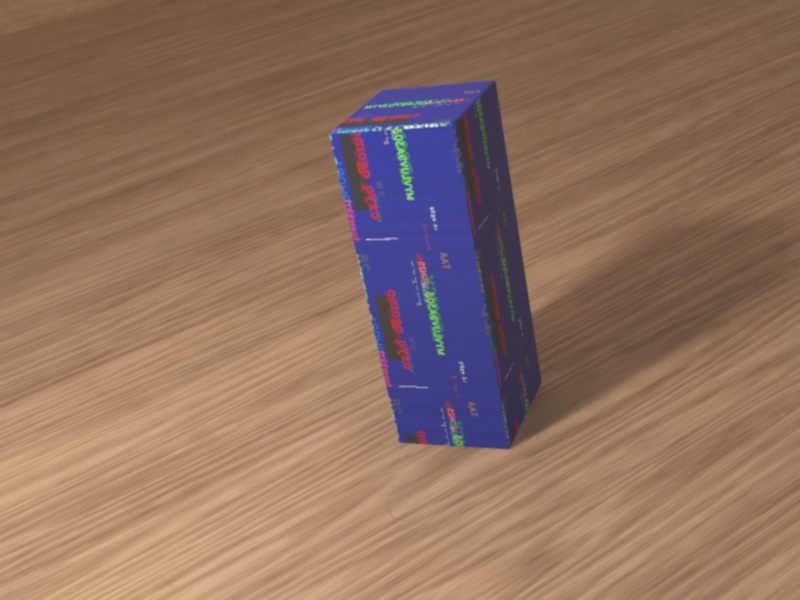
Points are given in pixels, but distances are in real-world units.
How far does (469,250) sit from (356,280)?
1.024ft

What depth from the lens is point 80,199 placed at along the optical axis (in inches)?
47.27

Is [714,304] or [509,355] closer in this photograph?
[509,355]

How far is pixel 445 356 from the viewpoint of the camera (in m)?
0.587

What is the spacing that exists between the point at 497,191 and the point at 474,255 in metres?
0.050

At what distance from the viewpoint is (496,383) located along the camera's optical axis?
583mm

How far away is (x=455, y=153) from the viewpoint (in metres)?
0.527

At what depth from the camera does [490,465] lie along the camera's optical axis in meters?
0.592

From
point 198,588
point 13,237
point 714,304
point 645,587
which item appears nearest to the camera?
point 645,587

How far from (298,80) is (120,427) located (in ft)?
2.978

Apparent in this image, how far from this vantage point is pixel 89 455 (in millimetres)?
685

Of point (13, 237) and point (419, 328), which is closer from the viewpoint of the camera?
point (419, 328)

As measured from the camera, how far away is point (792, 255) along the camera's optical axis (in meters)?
0.750

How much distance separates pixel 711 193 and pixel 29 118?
3.739 ft

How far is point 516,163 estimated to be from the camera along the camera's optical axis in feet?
3.386

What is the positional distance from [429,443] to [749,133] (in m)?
0.531

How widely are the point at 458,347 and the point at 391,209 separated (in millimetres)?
85

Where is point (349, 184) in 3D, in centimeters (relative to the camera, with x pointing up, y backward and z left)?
(6.0, -55.8, 2.6)

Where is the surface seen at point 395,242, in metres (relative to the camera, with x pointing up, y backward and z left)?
(0.030, -0.564, 0.002)

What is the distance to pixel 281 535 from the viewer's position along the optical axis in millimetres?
571

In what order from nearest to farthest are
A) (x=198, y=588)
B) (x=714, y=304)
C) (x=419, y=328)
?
1. (x=198, y=588)
2. (x=419, y=328)
3. (x=714, y=304)

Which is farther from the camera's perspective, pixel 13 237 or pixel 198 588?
pixel 13 237

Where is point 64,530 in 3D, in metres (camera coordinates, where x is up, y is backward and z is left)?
(-0.133, -0.614, 0.193)
